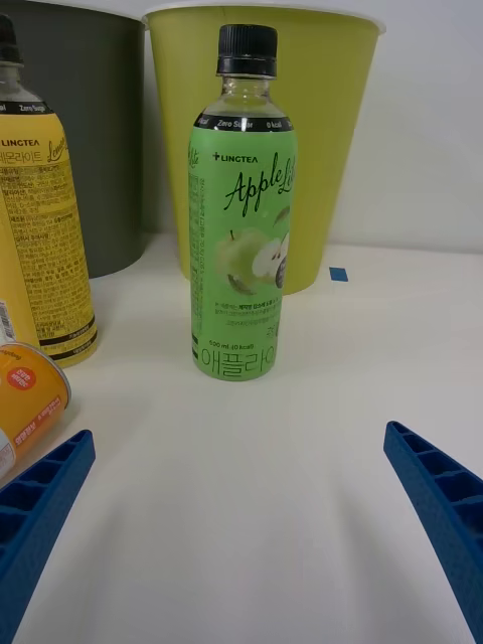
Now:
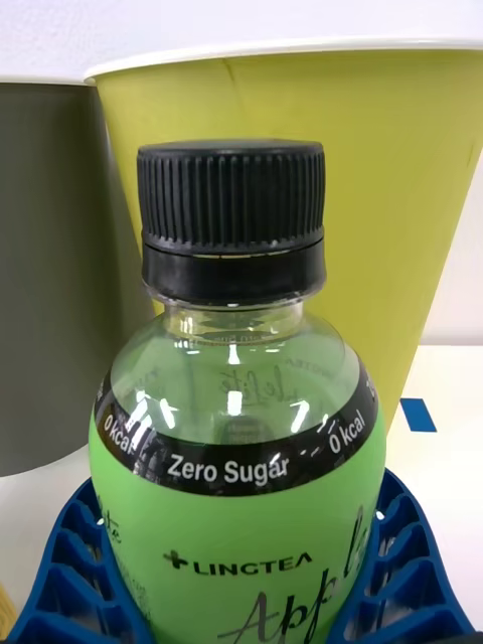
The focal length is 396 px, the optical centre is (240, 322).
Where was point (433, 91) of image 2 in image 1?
[320, 32]
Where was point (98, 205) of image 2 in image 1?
[137, 104]
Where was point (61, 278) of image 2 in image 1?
[113, 144]
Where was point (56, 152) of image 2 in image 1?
[120, 60]
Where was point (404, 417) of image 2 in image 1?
[329, 274]
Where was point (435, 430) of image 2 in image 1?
[347, 281]
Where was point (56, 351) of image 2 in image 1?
[105, 195]
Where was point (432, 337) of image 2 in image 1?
[362, 241]
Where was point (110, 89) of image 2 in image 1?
[159, 21]
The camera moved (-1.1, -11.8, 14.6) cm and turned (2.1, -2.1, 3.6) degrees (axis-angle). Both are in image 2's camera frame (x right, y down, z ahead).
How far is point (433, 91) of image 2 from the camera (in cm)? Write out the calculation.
Same point in image 1: (320, 32)
Lens distortion: too large to triangulate
Depth by eye: about 12.9 cm
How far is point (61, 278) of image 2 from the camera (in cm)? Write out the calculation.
Same point in image 1: (113, 144)
Lens distortion: small
Without the rotation = (113, 144) rotated by (-2.1, 2.1, -3.6) degrees = (120, 171)
Disparity in y = 171 - 278 = -107 px
Pixels from centre = 171 - 322 = -151 px
Depth = (focal length * move down - pixels from centre * move ahead) / disparity = (396 * (-11.8) - (-151) * 14.6) / (-107) = (-4672.8 - (-2204.6)) / (-107) = -2468.2 / (-107) = 23.1 cm
